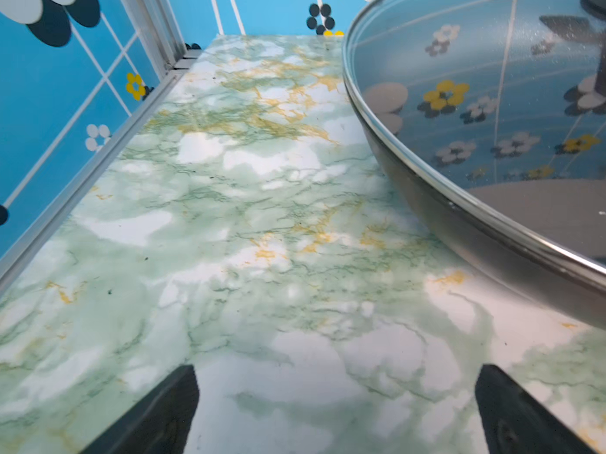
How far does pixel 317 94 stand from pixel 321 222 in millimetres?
161

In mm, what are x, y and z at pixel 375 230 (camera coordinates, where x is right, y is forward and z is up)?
(51, 197, -2)

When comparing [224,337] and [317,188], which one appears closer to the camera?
[224,337]

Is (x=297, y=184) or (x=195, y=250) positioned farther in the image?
(x=297, y=184)

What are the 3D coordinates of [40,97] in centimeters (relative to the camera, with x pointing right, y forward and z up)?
(-24.4, 29.4, 11.4)

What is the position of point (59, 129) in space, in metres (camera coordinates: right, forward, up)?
(-0.242, 0.313, 0.092)

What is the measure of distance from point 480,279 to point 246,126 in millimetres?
231

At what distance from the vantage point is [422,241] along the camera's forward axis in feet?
0.612

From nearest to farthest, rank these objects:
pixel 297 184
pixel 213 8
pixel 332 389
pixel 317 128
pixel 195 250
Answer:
pixel 332 389 → pixel 195 250 → pixel 297 184 → pixel 317 128 → pixel 213 8

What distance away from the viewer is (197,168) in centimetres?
25.5

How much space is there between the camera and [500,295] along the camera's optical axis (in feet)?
0.528

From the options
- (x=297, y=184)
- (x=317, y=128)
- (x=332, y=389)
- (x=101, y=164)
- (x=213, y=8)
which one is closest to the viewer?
(x=332, y=389)

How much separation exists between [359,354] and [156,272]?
137 millimetres

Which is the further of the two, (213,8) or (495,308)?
(213,8)

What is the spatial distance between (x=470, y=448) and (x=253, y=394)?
4.06 inches

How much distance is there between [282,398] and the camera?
149 millimetres

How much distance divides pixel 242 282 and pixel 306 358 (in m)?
0.060

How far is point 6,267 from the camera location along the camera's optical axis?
0.264 m

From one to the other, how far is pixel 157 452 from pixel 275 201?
0.159m

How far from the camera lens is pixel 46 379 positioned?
0.557 feet

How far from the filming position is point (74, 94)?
12.77 inches

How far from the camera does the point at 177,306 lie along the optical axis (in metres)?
0.185

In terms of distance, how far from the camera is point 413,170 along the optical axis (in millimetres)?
104
